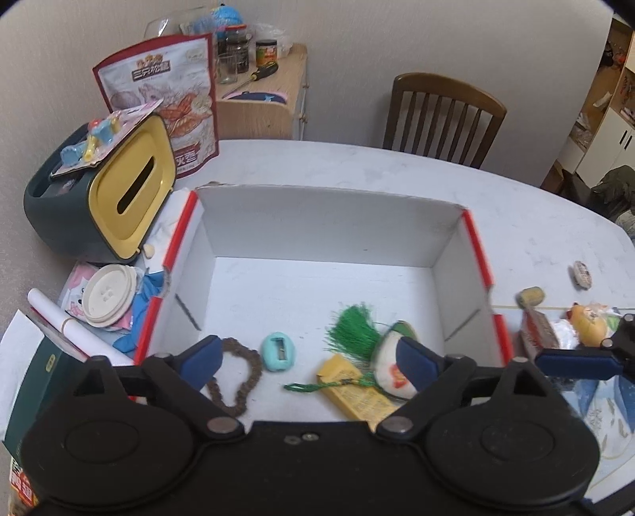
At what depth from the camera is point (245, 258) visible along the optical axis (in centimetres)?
35.6

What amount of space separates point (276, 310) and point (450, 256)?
20.5cm

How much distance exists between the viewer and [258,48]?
665mm

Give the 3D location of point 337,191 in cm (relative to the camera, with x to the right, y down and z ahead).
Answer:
(2.4, -7.6, 27.6)

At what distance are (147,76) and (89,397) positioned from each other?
1.389 feet

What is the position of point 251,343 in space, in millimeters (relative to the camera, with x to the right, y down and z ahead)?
(-63, 74, 298)

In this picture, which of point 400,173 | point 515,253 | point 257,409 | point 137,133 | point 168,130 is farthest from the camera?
point 400,173

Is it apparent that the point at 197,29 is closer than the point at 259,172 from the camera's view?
No

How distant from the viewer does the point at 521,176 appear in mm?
1189

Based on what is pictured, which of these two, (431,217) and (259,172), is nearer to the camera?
(431,217)

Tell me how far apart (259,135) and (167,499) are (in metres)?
0.573

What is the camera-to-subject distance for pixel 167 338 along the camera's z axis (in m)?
0.217

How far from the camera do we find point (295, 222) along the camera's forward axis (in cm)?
30.9

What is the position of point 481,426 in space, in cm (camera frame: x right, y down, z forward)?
(3.8, 3.5, 5.2)

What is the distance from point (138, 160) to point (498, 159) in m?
1.439

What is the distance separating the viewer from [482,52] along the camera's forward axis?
2.438 feet

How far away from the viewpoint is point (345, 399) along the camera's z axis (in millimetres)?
240

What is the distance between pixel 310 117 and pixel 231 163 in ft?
2.506

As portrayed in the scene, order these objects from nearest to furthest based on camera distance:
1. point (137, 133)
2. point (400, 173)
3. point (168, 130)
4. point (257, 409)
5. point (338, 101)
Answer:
point (257, 409) → point (137, 133) → point (168, 130) → point (400, 173) → point (338, 101)

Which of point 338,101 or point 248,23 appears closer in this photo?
point 248,23

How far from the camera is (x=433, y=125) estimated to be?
972mm

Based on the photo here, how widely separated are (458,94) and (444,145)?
0.786 feet

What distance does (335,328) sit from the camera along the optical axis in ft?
1.024
